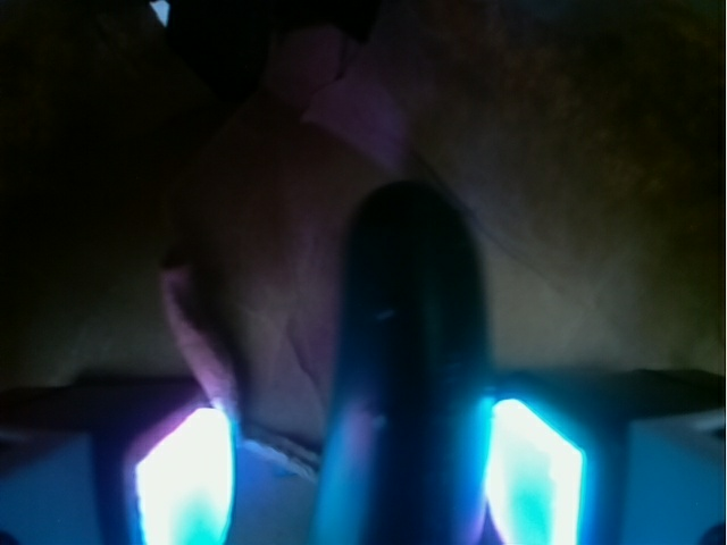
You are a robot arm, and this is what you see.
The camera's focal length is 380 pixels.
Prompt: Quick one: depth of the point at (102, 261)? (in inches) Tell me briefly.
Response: I'd estimate 2.6 inches.

